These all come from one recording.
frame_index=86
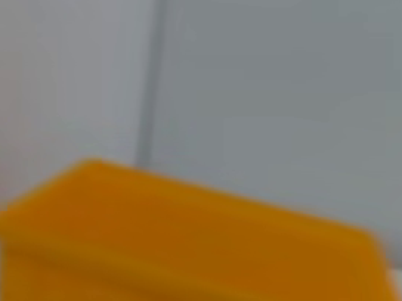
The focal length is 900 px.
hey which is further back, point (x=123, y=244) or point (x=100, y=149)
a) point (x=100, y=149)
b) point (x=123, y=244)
a

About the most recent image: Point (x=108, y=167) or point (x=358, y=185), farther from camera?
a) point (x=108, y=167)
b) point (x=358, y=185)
b

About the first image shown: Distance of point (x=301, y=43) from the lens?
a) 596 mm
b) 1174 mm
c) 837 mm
c

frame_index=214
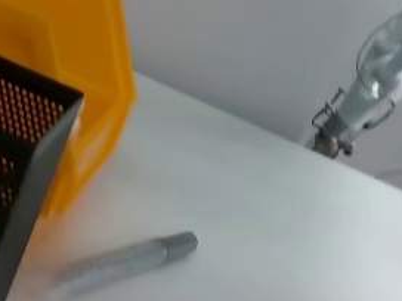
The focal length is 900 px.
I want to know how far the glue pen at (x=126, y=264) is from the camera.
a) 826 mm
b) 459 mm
b

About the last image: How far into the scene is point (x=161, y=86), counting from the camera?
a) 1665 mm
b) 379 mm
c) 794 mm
c

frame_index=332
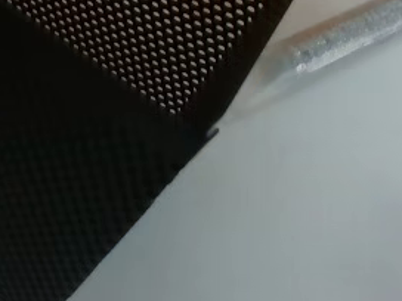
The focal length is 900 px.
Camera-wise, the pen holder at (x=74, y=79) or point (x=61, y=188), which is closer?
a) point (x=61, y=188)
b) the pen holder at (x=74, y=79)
b

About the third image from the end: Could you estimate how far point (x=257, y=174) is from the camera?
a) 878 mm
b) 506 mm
a

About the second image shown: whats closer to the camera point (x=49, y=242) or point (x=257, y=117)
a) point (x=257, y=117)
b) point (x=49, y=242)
b

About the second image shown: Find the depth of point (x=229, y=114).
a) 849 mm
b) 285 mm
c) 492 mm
a

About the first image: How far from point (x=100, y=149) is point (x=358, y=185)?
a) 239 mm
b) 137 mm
a

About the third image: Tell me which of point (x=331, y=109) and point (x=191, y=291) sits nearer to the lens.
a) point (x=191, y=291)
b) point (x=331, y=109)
a

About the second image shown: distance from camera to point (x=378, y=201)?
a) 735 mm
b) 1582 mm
a

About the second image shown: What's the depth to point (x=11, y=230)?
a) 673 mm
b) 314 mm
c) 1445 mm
b

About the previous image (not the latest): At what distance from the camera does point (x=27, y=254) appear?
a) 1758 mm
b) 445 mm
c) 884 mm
b

